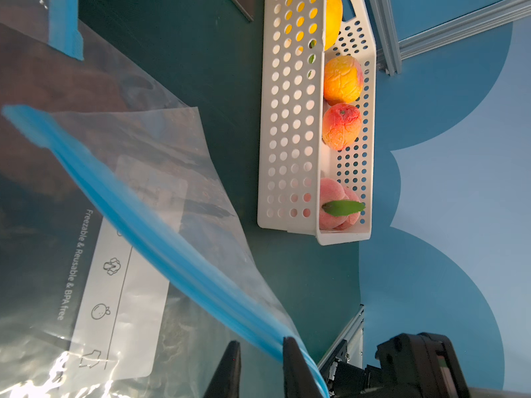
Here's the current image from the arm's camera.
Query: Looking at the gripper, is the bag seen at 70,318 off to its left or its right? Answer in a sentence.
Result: The bag seen at 70,318 is positioned to the gripper's left.
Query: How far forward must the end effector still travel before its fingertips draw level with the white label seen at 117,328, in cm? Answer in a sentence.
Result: The forward offset of the white label seen at 117,328 from the gripper's fingertips along the gripper's axis is 3.6 centimetres.
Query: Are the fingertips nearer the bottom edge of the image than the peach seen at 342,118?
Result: Yes.
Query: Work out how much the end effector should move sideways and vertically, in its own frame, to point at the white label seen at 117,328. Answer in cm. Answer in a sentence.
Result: To center the white label seen at 117,328 on the tool axis, the gripper moves 9.4 centimetres left and 3.8 centimetres down.
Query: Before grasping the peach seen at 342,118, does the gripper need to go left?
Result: No.
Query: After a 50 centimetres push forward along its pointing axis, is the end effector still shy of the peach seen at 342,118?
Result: No.
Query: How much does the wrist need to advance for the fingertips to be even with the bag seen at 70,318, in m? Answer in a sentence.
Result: Only counting the approach direction, the bag seen at 70,318 is forward of the fingertip plane by 0.025 metres.
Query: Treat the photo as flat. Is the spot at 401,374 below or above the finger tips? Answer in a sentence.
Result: The spot at 401,374 appears below the finger tips in the photo.
